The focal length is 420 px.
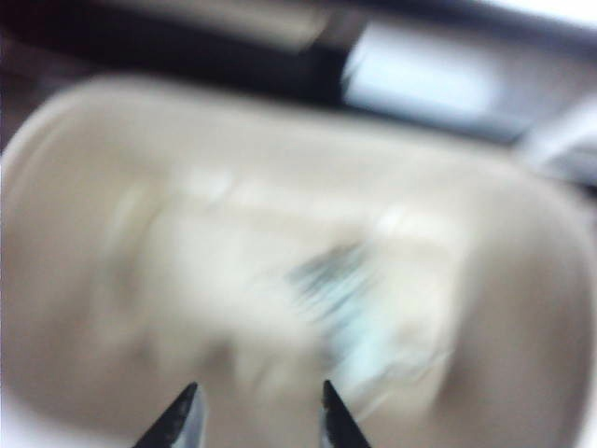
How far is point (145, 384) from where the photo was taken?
0.148 m

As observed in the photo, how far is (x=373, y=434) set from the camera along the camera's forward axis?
0.525 feet

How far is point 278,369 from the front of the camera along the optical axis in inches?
6.47

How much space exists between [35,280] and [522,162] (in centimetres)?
15.6

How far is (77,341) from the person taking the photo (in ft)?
0.470

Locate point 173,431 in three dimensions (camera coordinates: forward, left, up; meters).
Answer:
(0.078, 0.024, -0.038)

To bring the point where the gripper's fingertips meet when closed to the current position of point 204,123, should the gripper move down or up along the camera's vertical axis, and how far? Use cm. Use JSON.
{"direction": "up", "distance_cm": 6.9}

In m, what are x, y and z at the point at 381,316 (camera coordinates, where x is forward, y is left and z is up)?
(0.169, -0.031, -0.038)

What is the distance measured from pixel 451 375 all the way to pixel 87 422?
12.7 cm

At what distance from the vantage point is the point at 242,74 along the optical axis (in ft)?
0.467

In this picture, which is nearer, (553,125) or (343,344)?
(553,125)

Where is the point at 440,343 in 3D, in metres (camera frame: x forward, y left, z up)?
(0.166, -0.053, -0.047)

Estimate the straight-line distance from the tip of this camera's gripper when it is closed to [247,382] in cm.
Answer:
7.2

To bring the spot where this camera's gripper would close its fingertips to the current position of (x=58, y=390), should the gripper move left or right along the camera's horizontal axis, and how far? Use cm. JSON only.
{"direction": "left", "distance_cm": 6.6}

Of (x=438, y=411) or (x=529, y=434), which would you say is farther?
(x=438, y=411)

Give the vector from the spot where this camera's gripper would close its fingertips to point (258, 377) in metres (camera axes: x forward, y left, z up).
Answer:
(0.068, 0.008, -0.022)

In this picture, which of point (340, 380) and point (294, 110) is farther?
point (340, 380)

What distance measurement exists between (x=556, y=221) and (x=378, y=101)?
73 millimetres

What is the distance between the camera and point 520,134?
0.436 ft

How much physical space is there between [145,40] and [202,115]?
0.123ft

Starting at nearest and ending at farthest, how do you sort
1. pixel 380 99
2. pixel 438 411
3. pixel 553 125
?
pixel 553 125 < pixel 380 99 < pixel 438 411

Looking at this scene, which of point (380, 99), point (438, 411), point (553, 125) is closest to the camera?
point (553, 125)

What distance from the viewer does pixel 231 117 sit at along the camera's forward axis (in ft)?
0.434

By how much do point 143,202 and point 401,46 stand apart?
4.24 inches

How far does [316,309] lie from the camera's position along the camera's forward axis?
0.551ft

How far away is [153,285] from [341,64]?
11.1cm

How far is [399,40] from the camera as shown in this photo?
123 millimetres
